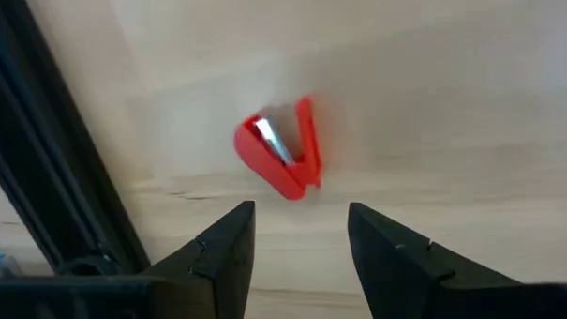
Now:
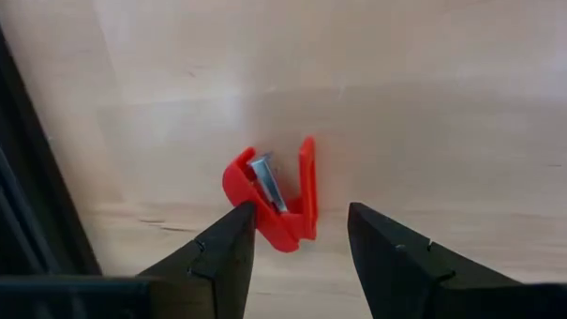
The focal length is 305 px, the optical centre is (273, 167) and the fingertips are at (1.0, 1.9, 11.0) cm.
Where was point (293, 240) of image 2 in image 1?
[300, 187]
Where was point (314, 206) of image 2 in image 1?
[316, 156]
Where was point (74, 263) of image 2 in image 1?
[119, 238]
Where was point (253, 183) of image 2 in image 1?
[260, 141]
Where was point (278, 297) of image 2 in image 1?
[291, 249]
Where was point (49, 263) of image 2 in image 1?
[100, 239]
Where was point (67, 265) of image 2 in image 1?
[114, 240]
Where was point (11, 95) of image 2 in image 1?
[58, 95]
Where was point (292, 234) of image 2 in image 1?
[299, 181]
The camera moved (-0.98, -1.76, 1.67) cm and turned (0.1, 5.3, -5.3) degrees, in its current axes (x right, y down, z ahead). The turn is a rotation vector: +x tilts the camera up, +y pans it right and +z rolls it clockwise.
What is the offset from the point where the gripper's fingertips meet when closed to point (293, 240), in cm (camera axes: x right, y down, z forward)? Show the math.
Same point in image 1: (300, 187)
Lens distortion: small
With the camera's turn undone = (300, 187) rotated by (-0.1, -5.3, 5.3) degrees = (270, 189)
Disparity in y = 189 - 240 = -51 px
Pixels from centre = 189 - 167 = 22 px
Depth = (focal length * move down - pixels from centre * move ahead) / disparity = (305 * (-1.76) - 22 * 1.67) / (-51) = (-536.8 - 36.74) / (-51) = -573.54 / (-51) = 11.2 cm
Right of the camera = (x - centre x) * depth / focal length = (293 - 273) * 11.2 / 305 = 0.7 cm
Down from the camera = (y - centre y) * depth / focal length = (240 - 167) * 11.2 / 305 = 2.7 cm
Offset = (right, down, depth) - fingertips = (0.7, 2.7, 11.2) - (1.0, 1.9, 11.0) = (-0.3, 0.8, 0.2) cm
If I closed now, would that point be between the fingertips? yes
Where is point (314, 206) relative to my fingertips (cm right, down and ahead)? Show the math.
Same point in image 1: (316, 156)
Lens distortion: small
With the camera's turn undone = (316, 156) rotated by (-0.1, -5.3, 5.3) degrees = (288, 159)
Disparity in y = 159 - 206 = -47 px
Pixels from centre = 159 - 167 = -8 px
Depth = (focal length * move down - pixels from centre * move ahead) / disparity = (305 * (-1.76) - (-8) * 1.67) / (-47) = (-536.8 - (-13.36)) / (-47) = -523.44 / (-47) = 11.1 cm
Right of the camera = (x - centre x) * depth / focal length = (314 - 273) * 11.1 / 305 = 1.5 cm
Down from the camera = (y - centre y) * depth / focal length = (206 - 167) * 11.1 / 305 = 1.4 cm
Offset = (right, down, depth) - fingertips = (1.5, 1.4, 11.1) - (1.0, 1.9, 11.0) = (0.5, -0.5, 0.1) cm
If I closed now, would that point be between the fingertips? yes
